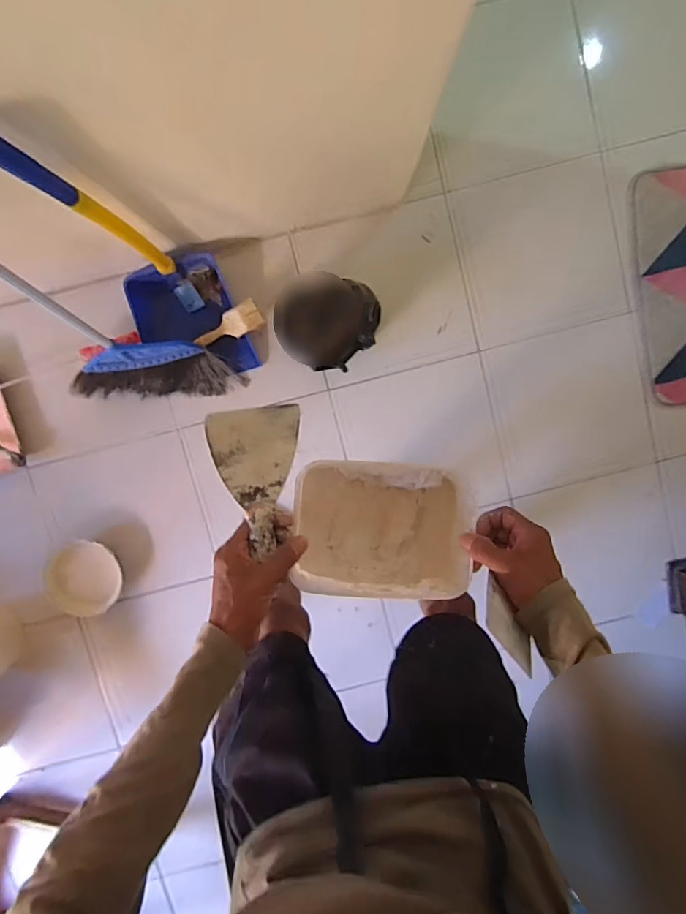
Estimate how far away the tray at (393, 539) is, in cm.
53.8
